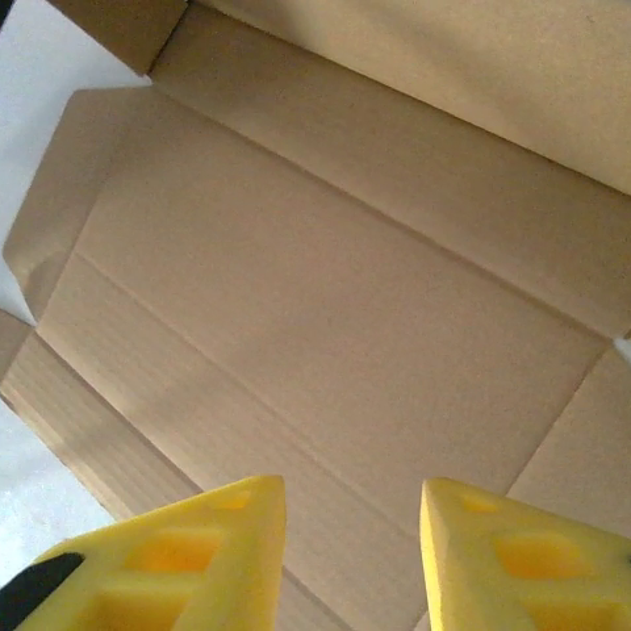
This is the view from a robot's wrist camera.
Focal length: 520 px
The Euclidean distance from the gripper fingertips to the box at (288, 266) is 17 cm.
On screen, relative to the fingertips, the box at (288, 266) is higher.
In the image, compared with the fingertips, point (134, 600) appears lower.
